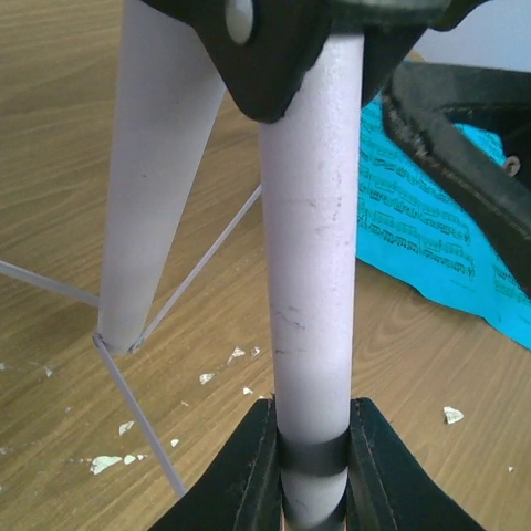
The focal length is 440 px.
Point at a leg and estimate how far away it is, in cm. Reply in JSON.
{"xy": [309, 148], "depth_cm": 5.7}
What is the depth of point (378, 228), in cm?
35.2
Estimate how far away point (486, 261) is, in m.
0.398
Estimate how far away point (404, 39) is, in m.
0.060
